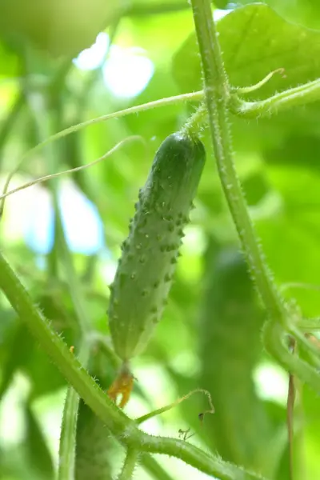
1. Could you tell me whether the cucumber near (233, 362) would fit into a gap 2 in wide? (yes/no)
Yes.
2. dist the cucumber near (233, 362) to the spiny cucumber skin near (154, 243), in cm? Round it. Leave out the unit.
18
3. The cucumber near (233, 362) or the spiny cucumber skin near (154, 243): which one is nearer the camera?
spiny cucumber skin
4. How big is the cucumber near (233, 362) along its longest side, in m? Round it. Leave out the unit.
0.12
